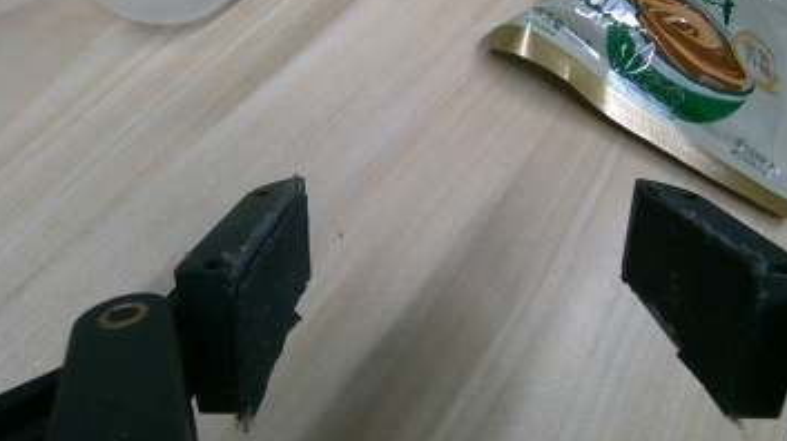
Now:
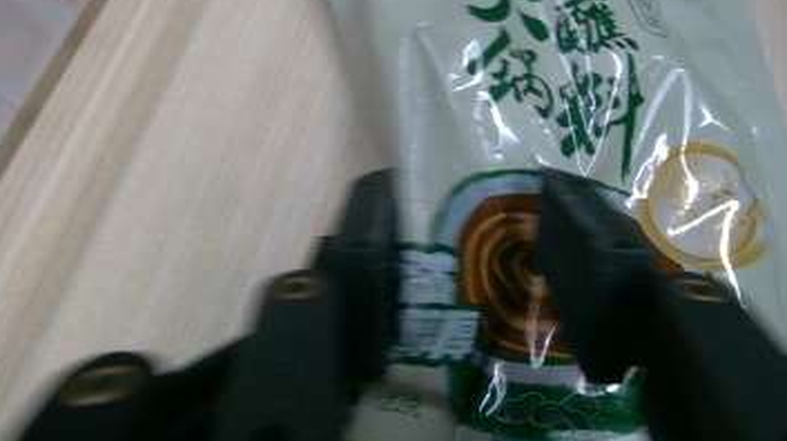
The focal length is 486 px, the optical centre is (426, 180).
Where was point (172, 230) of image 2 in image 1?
out of view
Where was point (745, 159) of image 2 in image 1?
[782, 60]
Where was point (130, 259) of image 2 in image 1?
out of view
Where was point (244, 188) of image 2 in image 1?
out of view
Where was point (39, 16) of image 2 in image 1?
out of view
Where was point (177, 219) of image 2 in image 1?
out of view
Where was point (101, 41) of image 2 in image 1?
out of view
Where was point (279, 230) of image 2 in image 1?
out of view
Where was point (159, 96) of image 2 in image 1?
out of view
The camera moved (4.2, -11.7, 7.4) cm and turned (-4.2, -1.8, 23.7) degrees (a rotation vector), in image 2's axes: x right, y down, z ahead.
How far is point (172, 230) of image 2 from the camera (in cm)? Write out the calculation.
Match in image 1: out of view, so can't triangulate
Depth ≈ 11.4 cm
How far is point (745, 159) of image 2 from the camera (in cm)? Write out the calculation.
Match in image 1: (782, 60)
Lens distortion: small
Without the rotation = (782, 60) rotated by (4.2, 1.8, -23.7) degrees = (727, -126)
Shift in y = -126 - 159 = -285 px
Pixels from centre = -126 - 180 = -306 px
Depth = (focal length · move down - pixels from centre · move ahead) / shift = (486 · (-11.7) - (-306) · 7.4) / (-285) = (-5686.2 - (-2264.4)) / (-285) = -3421.8 / (-285) = 12.0 cm
